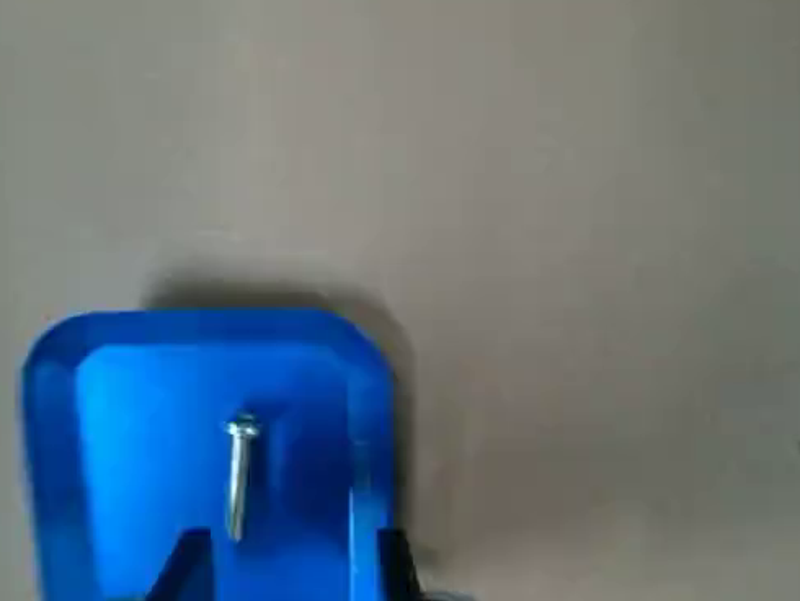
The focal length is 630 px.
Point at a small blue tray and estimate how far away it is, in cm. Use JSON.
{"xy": [134, 394], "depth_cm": 16.5}
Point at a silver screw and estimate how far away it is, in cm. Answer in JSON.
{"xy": [242, 428], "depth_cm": 15.8}
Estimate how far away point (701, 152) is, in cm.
12.8
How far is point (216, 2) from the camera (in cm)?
14.8
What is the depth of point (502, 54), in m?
0.134
